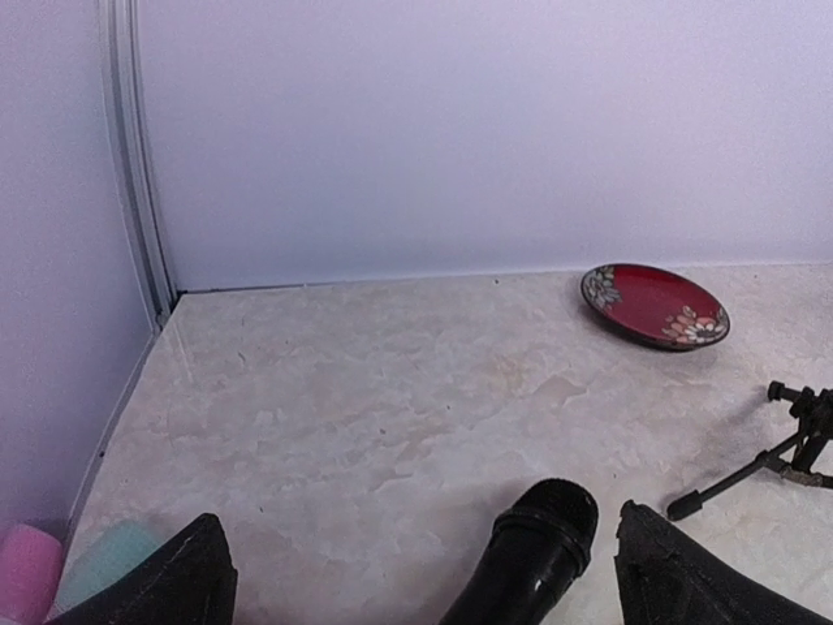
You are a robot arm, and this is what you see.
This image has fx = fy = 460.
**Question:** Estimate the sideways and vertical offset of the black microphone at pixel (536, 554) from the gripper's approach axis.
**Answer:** 49 mm to the right, then 80 mm down

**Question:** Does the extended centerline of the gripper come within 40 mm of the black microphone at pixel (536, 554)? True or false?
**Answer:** false

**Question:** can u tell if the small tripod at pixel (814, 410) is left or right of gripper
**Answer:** right

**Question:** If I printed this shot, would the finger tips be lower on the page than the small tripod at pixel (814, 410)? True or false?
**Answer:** true

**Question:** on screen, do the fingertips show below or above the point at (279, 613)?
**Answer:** above

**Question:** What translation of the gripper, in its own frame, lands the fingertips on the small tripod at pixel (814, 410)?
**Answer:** 241 mm to the right, then 56 mm down, then 93 mm forward

